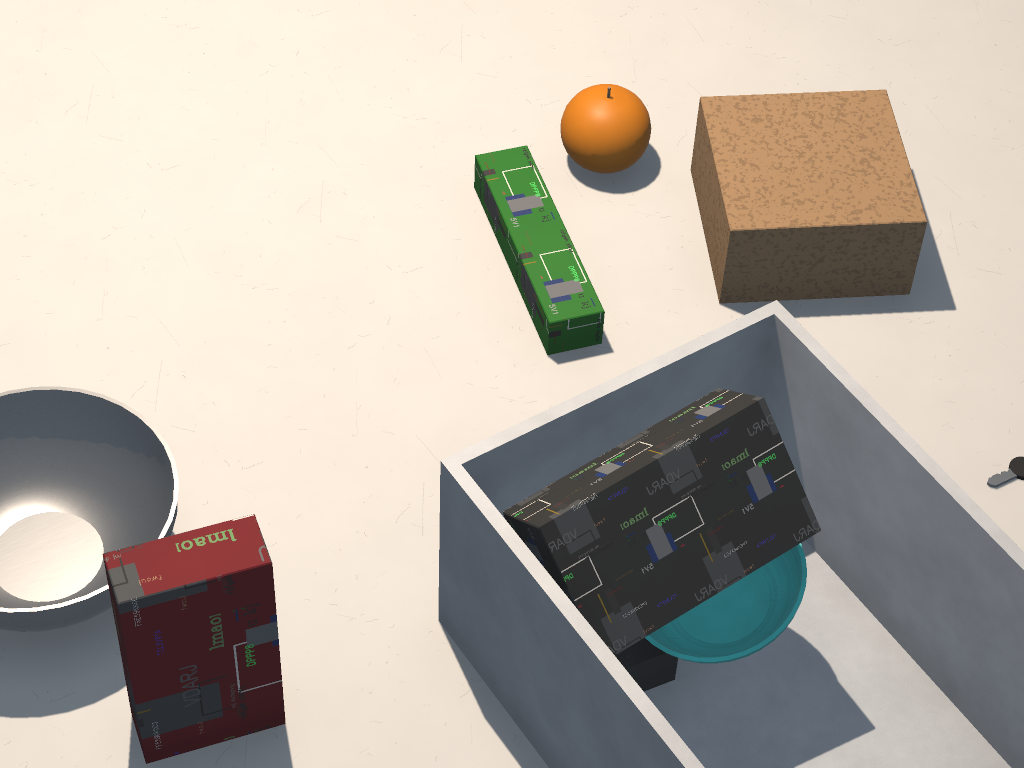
* **the box seen at (669, 516) z-depth (meters):** 1.3
* **distance camera to the spot at pixel (871, 151) (meters):** 1.7
* **the spot at pixel (114, 436) camera range (meters):** 1.5
* **the spot at pixel (766, 236) or the spot at pixel (876, 431) farther away:** spot at pixel (766, 236)
* **the spot at pixel (0, 94) camera distance (meters):** 1.8
* **which farther the spot at pixel (790, 577) or the spot at pixel (332, 307):** spot at pixel (332, 307)
